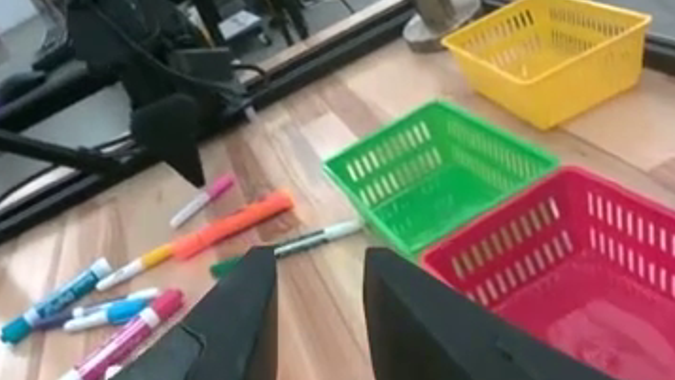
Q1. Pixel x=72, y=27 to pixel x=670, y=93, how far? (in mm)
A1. 477

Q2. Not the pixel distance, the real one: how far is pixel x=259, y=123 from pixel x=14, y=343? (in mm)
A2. 370

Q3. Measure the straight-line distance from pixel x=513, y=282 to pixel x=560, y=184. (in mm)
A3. 66

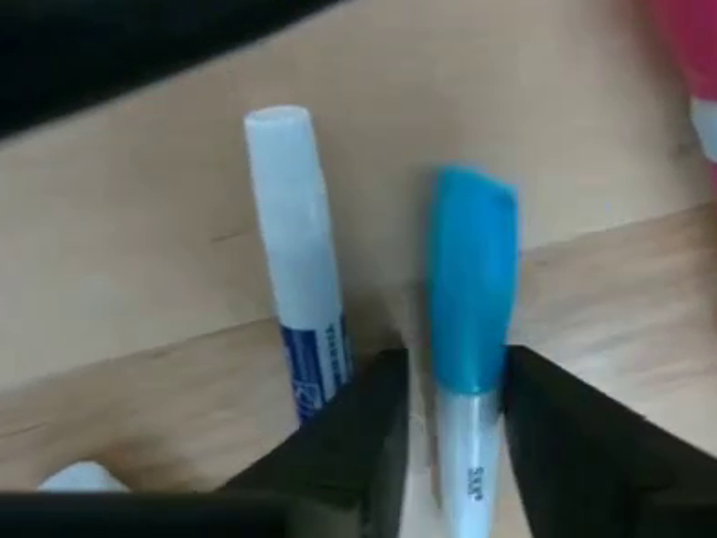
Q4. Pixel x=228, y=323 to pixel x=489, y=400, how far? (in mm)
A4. 46

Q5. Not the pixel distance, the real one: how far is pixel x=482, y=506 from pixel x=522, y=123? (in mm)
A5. 75

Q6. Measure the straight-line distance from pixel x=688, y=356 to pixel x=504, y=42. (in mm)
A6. 82

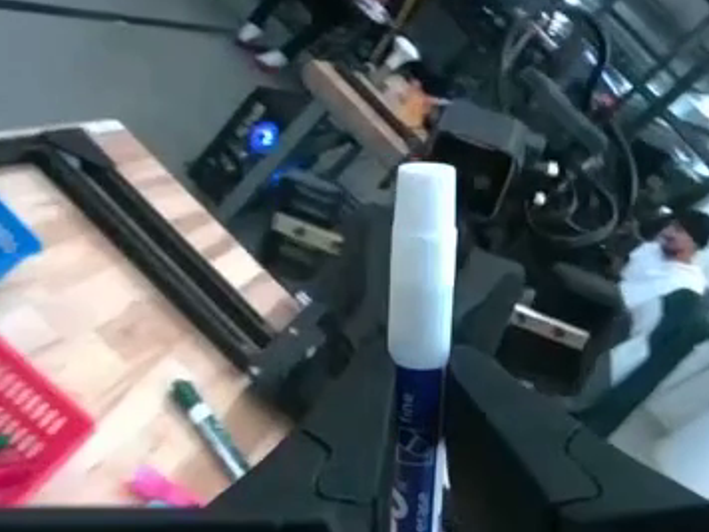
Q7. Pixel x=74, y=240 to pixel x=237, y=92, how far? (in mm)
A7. 3374

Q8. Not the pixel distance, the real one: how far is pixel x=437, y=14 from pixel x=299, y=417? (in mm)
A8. 3900

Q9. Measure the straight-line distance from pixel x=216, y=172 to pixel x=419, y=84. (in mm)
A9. 893

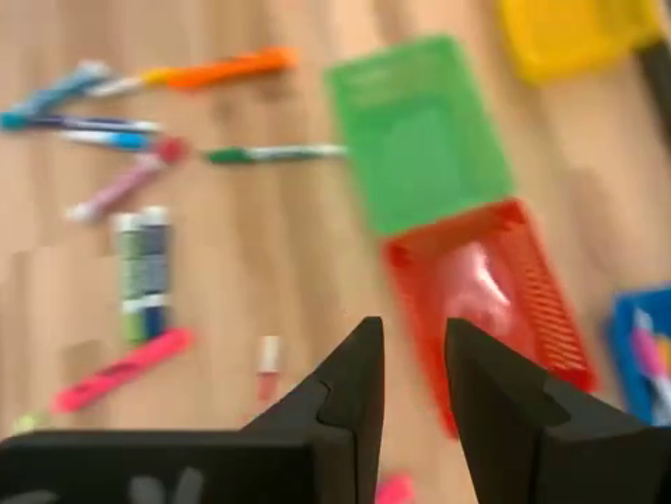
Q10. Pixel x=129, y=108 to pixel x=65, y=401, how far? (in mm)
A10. 283

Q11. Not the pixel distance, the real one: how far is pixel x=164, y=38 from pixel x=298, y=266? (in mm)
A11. 288

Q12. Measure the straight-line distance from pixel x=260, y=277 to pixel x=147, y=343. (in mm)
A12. 114

